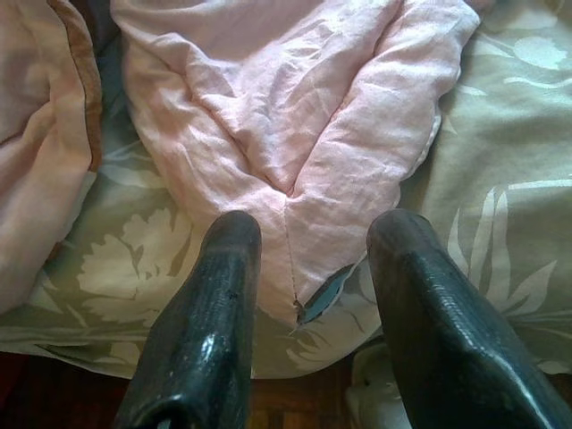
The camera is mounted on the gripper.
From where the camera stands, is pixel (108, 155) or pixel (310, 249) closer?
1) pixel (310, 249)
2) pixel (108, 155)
1
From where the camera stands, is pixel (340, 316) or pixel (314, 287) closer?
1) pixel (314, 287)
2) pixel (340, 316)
1
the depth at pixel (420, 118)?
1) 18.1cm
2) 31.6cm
1
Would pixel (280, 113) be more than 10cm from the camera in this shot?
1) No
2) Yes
2
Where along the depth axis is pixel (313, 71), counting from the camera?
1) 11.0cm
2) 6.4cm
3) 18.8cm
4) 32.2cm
3
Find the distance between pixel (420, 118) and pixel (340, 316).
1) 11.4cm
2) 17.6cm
1
